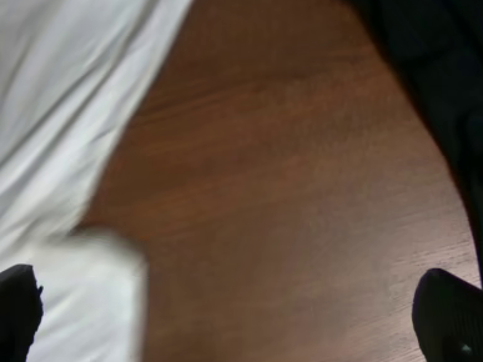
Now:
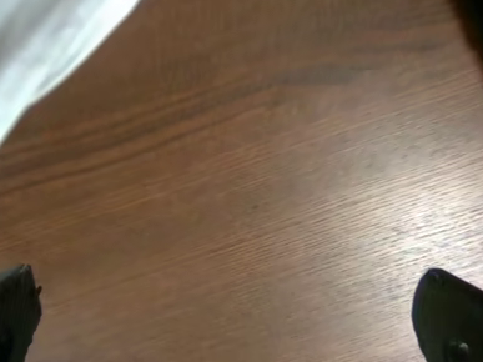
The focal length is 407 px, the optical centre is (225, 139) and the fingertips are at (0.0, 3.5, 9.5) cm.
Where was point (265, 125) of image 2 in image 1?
[251, 103]
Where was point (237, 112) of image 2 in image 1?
[233, 94]
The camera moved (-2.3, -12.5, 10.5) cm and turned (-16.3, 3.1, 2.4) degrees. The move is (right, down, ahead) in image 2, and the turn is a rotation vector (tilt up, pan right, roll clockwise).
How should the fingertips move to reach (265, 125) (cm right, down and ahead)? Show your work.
Match in image 1: (251, 103)
Lens distortion: small
With the camera's turn undone = (251, 103) rotated by (16.3, -3.1, -2.4) degrees = (226, -21)
Disparity in y = -21 - 125 = -146 px
Pixels from centre = -21 - 139 = -160 px
Depth = (focal length · move down - pixels from centre · move ahead) / disparity = (407 · (-12.5) - (-160) · 10.5) / (-146) = (-5087.5 - (-1680)) / (-146) = -3407.5 / (-146) = 23.3 cm
Right of the camera = (x - centre x) · depth / focal length = (265 - 225) · 23.3 / 407 = 2.3 cm
Down from the camera = (y - centre y) · depth / focal length = (125 - 139) · 23.3 / 407 = -0.8 cm
From the fingertips = (right, down, depth) - fingertips = (2.3, -0.8, 23.3) - (0.0, 3.5, 9.5) = (2.3, -4.3, 13.8) cm
Is that point where the fingertips would close? no
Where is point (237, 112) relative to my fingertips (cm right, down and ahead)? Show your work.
Match in image 1: (233, 94)
Lens distortion: small
With the camera's turn undone = (233, 94) rotated by (16.3, -3.1, -2.4) degrees = (206, -30)
Disparity in y = -30 - 112 = -142 px
Pixels from centre = -30 - 139 = -169 px
Depth = (focal length · move down - pixels from centre · move ahead) / disparity = (407 · (-12.5) - (-169) · 10.5) / (-142) = (-5087.5 - (-1774.5)) / (-142) = -3313 / (-142) = 23.3 cm
Right of the camera = (x - centre x) · depth / focal length = (237 - 225) · 23.3 / 407 = 0.7 cm
Down from the camera = (y - centre y) · depth / focal length = (112 - 139) · 23.3 / 407 = -1.5 cm
From the fingertips = (right, down, depth) - fingertips = (0.7, -1.5, 23.3) - (0.0, 3.5, 9.5) = (0.7, -5.0, 13.8) cm
Is that point where the fingertips would close? no
